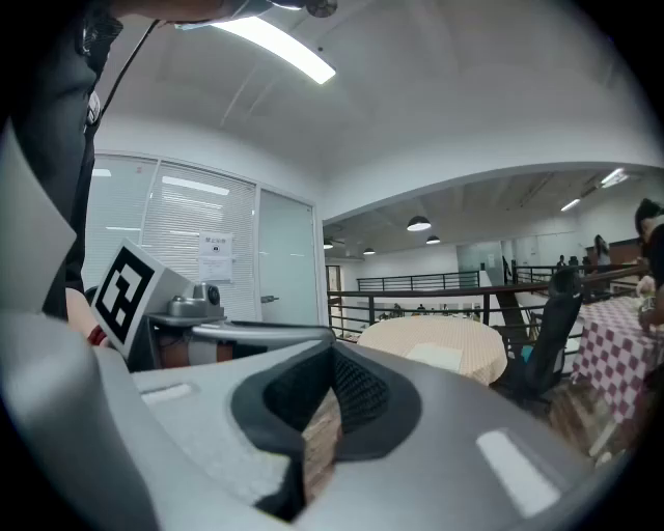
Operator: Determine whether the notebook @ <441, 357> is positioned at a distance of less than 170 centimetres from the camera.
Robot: Yes
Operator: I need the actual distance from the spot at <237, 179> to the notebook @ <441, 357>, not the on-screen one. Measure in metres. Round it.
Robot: 2.45 metres
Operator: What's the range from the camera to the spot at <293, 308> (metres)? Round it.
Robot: 2.10 metres
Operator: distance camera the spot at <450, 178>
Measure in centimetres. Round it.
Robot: 141 centimetres
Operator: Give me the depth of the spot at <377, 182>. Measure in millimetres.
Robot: 2048 millimetres
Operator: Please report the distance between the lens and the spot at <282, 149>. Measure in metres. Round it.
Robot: 2.06 metres
